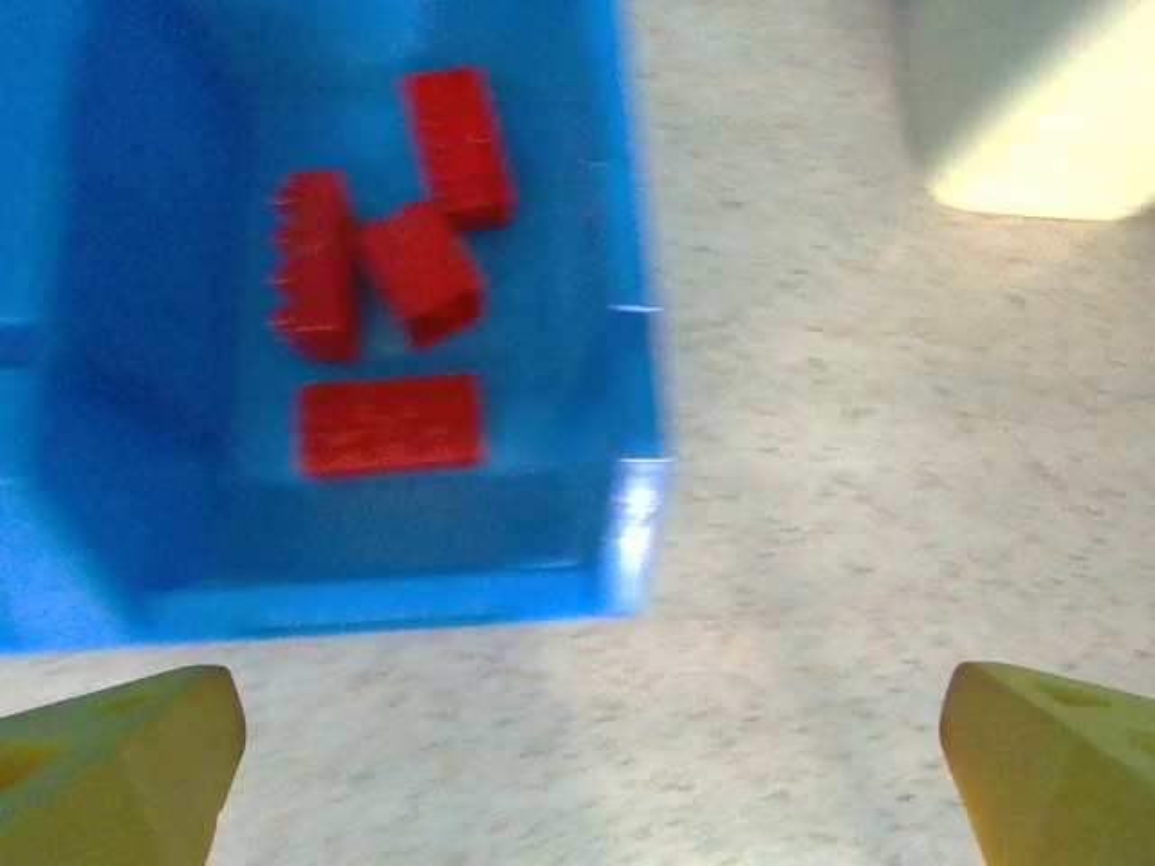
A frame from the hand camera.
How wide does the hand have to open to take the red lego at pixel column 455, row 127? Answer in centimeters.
Approx. 3.3cm.
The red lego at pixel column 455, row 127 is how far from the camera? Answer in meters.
Approx. 0.279m.
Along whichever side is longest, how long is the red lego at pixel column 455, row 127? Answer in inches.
Approx. 2.6in.
